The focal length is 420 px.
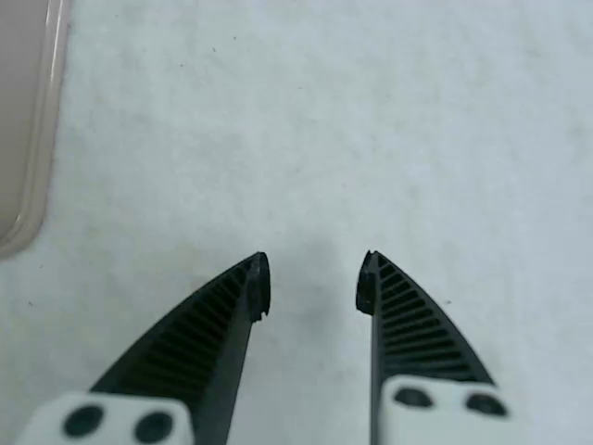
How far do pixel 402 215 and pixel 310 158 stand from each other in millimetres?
57

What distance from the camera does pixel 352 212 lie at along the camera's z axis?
8.59 inches

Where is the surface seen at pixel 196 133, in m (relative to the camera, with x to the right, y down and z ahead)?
(-0.056, -0.045, 0.211)

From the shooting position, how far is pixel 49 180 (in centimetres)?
19.1

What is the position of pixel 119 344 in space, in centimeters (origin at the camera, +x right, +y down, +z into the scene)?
(-8.9, 5.8, 19.9)

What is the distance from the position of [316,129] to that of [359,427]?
0.498ft

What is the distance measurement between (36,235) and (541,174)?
26.1 centimetres

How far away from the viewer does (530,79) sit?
0.24 m

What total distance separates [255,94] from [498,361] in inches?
7.40

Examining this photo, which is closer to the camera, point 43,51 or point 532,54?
point 43,51

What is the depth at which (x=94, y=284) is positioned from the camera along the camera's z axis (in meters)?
0.20

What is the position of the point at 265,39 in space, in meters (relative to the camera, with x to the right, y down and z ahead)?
(-0.021, -0.095, 0.216)

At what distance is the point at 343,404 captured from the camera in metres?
0.21

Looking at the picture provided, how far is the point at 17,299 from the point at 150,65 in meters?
0.13

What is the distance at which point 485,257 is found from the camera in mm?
224

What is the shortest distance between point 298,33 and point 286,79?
25mm

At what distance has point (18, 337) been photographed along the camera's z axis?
7.50 inches

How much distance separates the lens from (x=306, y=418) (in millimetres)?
205

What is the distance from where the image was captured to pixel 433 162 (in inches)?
8.94
